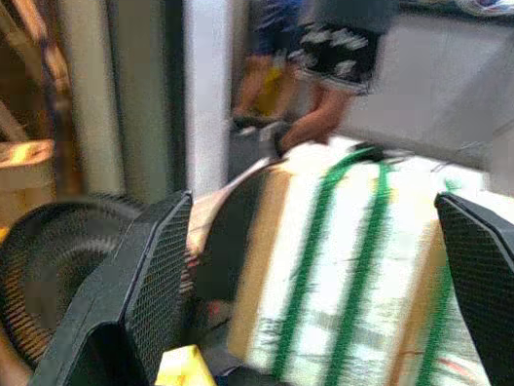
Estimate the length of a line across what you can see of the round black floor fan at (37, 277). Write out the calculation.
Actual span ≈ 22.0 cm
Opposite edges: (4, 326), (92, 196)
Span in the image = √((92 - 4)² + (326 - 196)²) = 157 px
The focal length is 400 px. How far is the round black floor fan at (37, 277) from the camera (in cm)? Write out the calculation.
Depth = focal length × actual span / span in the image = 400 × 22.0 / 157 = 56.1 cm
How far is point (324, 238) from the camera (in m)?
0.290
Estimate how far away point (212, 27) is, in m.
1.068
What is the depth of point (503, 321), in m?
0.078
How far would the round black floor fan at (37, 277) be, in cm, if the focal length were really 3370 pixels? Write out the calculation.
Depth = focal length × actual span / span in the image = 3370 × 22.0 / 157 = 472.2 cm
